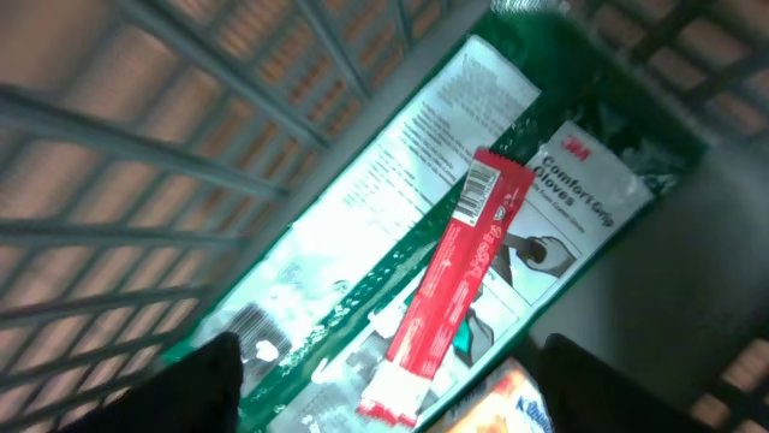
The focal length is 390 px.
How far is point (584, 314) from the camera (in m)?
0.211
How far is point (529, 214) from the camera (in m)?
0.208
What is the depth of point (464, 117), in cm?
21.5
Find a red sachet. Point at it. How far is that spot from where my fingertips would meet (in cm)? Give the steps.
Where the fingertips would meet: pixel (383, 355), depth ~ 9.5 cm
Red sachet: pixel (498, 182), depth ~ 20.7 cm
Forward = object depth - fingertip depth = 20.7 - 9.5 = 11.2 cm
Right of the fingertips ~ 6.0 cm
Down from the fingertips ~ -5.2 cm
Straight-line distance = sqrt(forward**2 + right**2 + down**2) = sqrt(11.2**2 + 6.0**2 + (-5.2)**2) = 13.7 cm
